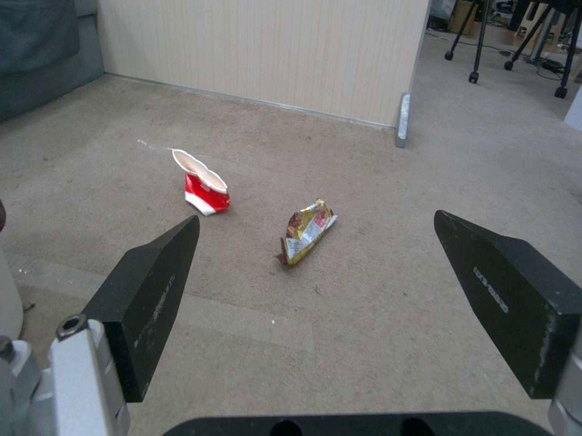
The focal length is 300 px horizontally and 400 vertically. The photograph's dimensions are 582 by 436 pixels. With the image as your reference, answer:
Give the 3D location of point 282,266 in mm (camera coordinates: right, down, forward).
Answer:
(-20, 75, 614)

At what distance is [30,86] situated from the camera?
3.151 ft

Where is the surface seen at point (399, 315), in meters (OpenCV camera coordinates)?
(0.203, 0.137, 0.556)

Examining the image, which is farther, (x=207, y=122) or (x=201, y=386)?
(x=207, y=122)

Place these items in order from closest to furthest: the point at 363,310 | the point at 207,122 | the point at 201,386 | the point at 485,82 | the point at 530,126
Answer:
the point at 201,386 < the point at 363,310 < the point at 207,122 < the point at 530,126 < the point at 485,82

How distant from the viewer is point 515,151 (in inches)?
46.15

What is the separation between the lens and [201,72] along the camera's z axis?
122.6cm

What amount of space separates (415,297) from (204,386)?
0.413m

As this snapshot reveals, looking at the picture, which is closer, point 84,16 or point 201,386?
point 201,386

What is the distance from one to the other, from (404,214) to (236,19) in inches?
32.62

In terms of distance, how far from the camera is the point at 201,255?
2.013 feet

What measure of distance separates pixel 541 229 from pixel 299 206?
0.673 m

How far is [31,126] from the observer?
2.974 ft

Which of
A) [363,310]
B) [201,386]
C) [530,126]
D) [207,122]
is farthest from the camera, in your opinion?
[530,126]

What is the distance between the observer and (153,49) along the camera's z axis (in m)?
1.218

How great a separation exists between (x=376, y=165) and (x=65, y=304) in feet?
2.760

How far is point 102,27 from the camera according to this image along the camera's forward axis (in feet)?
3.983

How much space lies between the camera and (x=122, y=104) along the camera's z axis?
107.3 cm

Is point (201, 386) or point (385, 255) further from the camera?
point (385, 255)

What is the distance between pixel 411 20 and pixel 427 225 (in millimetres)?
597

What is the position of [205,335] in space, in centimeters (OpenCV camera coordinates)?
(-14.2, 14.4, 48.6)

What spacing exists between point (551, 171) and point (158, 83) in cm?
156.1

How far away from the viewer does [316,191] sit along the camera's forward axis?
822mm
